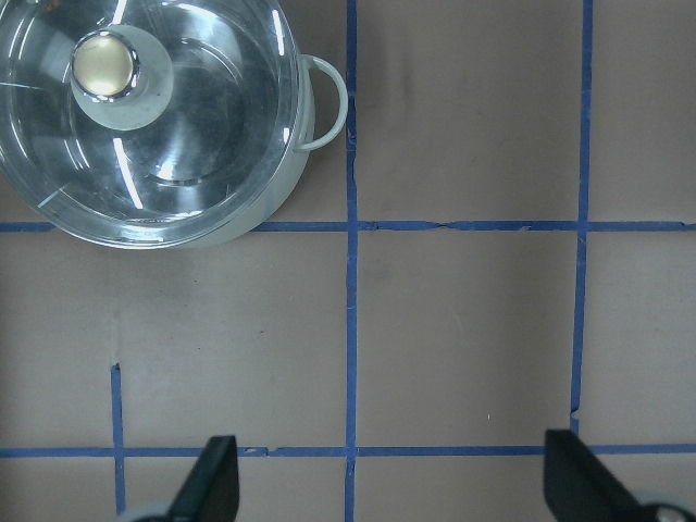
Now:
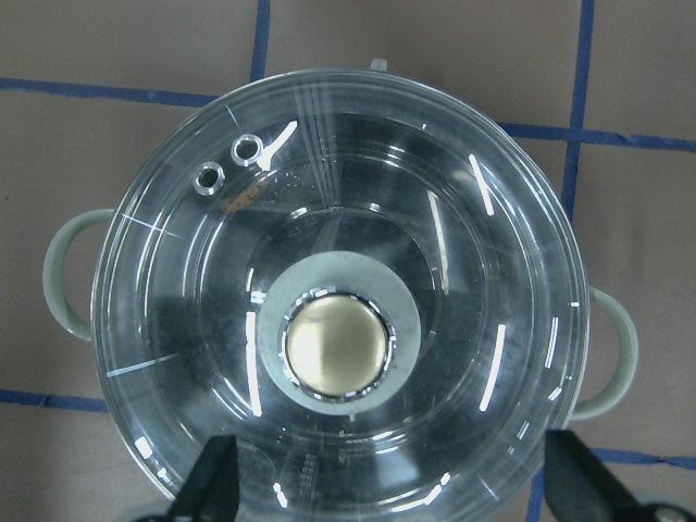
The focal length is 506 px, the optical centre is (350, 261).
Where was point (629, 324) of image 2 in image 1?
[340, 78]
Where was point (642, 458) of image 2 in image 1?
[429, 225]
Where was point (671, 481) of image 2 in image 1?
[453, 240]
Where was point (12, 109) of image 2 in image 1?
out of view
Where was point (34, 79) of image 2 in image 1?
out of view
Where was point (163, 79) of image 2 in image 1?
out of view
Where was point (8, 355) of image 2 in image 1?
out of view
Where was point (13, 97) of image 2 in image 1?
out of view
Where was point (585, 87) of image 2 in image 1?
out of view
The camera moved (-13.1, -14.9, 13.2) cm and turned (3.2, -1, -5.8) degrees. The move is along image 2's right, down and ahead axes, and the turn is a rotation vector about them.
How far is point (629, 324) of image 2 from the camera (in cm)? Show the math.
Same point in image 1: (340, 78)
Lens distortion: small
Corrected for the turn = (340, 78) rotated by (-3.2, 1, 5.8) degrees = (366, 110)
Disparity in x = 366 − 629 = -263 px
Pixels from centre = 366 − 350 = 16 px
Depth = (focal length × move right − pixels from centre × move ahead) / disparity = (506 × (-13.1) − 16 × 13.2) / (-263) = (-6628.6 − 211.2) / (-263) = -6839.8 / (-263) = 26.0 cm
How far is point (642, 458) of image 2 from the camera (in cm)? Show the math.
Same point in image 1: (429, 225)
Lens distortion: small
Corrected for the turn = (429, 225) rotated by (-3.2, 1, 5.8) degrees = (440, 262)
Disparity in x = 440 − 642 = -202 px
Pixels from centre = 440 − 350 = 90 px
Depth = (focal length × move right − pixels from centre × move ahead) / disparity = (506 × (-13.1) − 90 × 13.2) / (-202) = (-6628.6 − 1188) / (-202) = -7816.6 / (-202) = 38.7 cm
